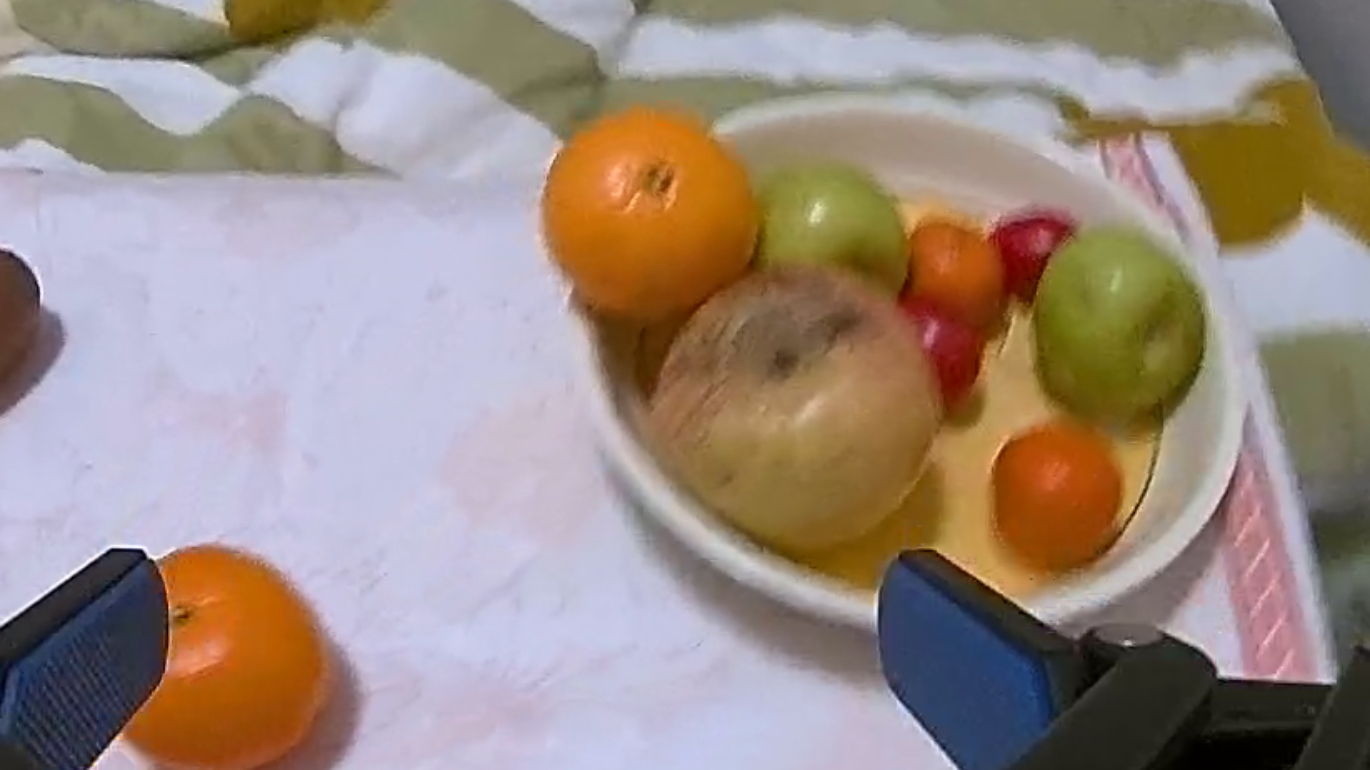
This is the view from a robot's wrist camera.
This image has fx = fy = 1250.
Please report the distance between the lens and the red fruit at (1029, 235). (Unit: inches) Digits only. 14.5
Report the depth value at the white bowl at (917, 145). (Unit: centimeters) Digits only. 40.9
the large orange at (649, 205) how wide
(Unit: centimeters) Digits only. 5.6
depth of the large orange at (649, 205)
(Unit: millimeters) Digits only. 322
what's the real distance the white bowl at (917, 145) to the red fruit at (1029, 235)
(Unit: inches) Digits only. 2.2
